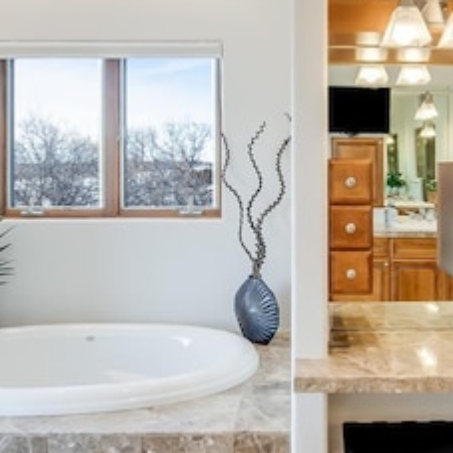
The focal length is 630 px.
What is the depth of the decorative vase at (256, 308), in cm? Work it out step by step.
Endpoints: (245, 279), (269, 343)
Physical span: about 34.2 cm
Span in the image = sqrt((269 - 245)^2 + (343 - 279)^2) = 68 px
Distance = focal length * physical span / span in the image = 630 * 34.2 / 68 = 316.9 cm
